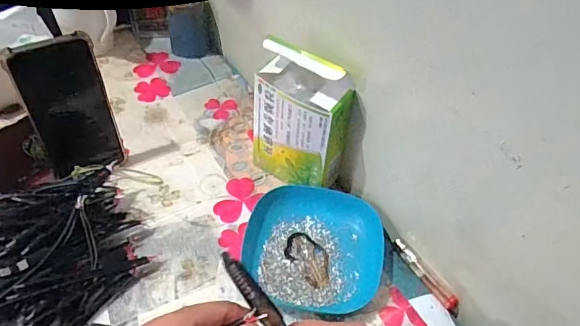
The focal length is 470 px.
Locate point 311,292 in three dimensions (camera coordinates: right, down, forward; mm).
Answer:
(21, 127, 463)

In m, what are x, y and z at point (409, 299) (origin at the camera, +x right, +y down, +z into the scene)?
(0.118, 0.136, 0.468)

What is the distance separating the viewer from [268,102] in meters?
0.475

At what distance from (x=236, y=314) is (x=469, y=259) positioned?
0.247 m

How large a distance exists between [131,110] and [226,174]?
16.5cm

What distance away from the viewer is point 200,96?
64.1 cm

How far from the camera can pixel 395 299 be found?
0.469m

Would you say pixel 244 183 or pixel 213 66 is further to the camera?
pixel 213 66

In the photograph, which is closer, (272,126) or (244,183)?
(272,126)

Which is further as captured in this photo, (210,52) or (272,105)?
(210,52)

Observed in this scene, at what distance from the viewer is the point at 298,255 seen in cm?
48.9

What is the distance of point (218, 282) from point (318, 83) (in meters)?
0.223

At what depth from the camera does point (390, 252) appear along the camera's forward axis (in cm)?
49.7

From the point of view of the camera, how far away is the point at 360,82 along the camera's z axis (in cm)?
45.0

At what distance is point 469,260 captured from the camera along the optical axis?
425 millimetres

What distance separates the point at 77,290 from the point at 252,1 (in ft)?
1.211

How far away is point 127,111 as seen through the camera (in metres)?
0.614

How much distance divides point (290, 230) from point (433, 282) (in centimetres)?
15.6

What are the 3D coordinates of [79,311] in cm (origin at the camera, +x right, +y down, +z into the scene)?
(-19.1, 13.5, 43.0)

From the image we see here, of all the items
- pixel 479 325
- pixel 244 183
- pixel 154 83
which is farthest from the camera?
pixel 154 83

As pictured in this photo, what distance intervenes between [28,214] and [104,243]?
7.6cm

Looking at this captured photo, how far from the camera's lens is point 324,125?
0.451m

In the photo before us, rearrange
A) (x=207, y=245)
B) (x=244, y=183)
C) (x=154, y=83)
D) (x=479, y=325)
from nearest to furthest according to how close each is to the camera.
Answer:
(x=479, y=325), (x=207, y=245), (x=244, y=183), (x=154, y=83)
